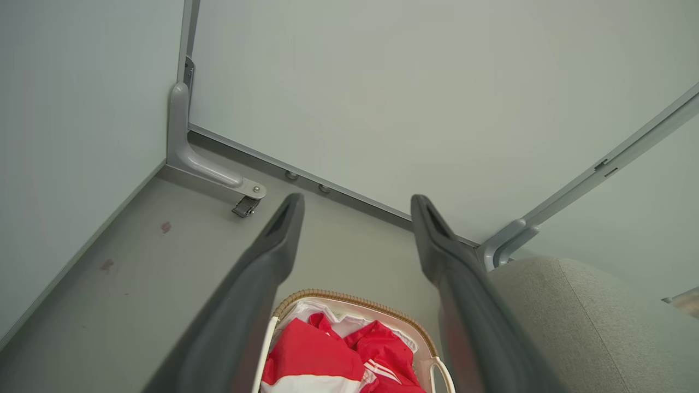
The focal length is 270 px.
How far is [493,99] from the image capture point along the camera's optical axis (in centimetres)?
56.0

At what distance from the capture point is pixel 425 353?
0.457 metres

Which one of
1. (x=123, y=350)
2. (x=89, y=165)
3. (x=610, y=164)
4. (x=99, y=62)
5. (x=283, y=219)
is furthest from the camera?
(x=610, y=164)

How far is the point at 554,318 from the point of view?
1.488 feet

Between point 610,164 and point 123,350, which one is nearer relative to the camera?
point 123,350

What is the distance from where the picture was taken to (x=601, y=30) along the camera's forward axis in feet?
1.502

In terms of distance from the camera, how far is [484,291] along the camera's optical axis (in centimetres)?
6.6

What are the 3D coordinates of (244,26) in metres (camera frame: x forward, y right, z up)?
(0.482, -0.199, 0.296)

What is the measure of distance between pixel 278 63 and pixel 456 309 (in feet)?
1.848

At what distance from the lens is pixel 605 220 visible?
0.785 m

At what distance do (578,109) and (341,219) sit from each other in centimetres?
61.2

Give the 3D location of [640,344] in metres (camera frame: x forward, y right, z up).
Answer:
(0.401, 0.464, -0.254)

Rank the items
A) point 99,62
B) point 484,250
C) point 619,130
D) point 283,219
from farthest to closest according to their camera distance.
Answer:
point 484,250
point 619,130
point 99,62
point 283,219

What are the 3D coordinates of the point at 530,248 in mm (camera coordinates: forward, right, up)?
(888, 597, -207)

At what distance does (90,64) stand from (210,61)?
0.300 metres

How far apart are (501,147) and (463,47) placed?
0.862 feet

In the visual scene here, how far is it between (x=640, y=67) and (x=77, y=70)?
878 mm

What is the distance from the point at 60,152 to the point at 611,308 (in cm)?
81.8

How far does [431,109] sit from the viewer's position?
0.580 meters

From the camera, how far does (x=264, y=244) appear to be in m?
0.081

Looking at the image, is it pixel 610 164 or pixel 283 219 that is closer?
pixel 283 219

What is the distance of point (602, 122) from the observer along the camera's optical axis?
583 mm

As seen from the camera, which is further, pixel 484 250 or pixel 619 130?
pixel 484 250
